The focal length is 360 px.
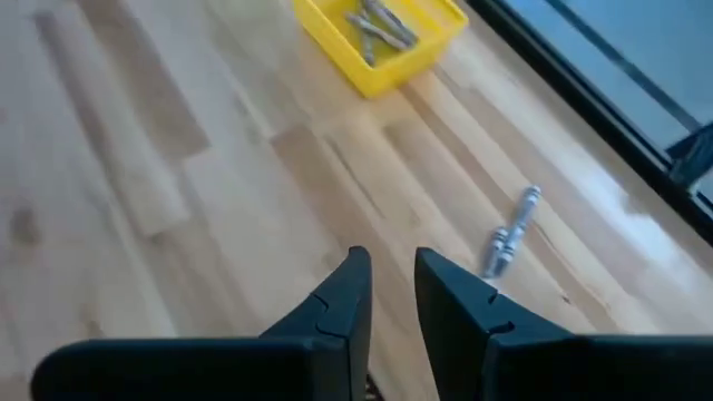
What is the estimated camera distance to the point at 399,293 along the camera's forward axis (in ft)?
0.925

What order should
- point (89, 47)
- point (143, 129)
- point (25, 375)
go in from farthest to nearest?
point (89, 47) → point (143, 129) → point (25, 375)

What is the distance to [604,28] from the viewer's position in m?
1.633

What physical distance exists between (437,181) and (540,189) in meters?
0.096

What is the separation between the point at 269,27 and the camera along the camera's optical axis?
376 mm

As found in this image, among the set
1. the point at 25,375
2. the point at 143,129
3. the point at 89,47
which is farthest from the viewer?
the point at 89,47

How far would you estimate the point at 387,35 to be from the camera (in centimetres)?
36.5

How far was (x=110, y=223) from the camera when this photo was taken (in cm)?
28.5

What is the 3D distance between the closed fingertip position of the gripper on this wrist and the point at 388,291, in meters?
0.180

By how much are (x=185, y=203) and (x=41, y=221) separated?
0.358 ft

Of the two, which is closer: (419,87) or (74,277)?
(74,277)

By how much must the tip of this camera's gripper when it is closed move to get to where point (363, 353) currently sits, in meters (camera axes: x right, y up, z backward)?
(-0.011, -0.015, 0.030)

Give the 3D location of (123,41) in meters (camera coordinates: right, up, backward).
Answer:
(-0.239, 0.158, -0.354)

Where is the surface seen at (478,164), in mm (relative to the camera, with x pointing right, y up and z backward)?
(105, 34, -332)

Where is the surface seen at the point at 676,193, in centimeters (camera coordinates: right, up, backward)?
(28.0, 0.7, -31.9)

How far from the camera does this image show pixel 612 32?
1.623m

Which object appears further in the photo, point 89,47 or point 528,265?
point 89,47

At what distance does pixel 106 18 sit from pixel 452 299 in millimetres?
454

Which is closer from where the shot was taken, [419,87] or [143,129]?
[143,129]

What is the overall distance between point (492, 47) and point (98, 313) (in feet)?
1.427

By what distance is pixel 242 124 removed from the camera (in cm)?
32.9

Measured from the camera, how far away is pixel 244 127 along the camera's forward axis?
1.076 ft

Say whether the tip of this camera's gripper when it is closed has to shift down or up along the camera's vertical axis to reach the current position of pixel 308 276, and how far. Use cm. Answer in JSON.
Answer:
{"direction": "down", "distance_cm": 4.0}

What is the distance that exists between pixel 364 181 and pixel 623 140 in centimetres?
25.1

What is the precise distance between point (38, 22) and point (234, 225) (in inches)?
11.81

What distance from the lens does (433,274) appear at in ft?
0.278

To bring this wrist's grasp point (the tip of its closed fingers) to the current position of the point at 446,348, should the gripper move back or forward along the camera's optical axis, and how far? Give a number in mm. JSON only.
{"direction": "back", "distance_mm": 32}
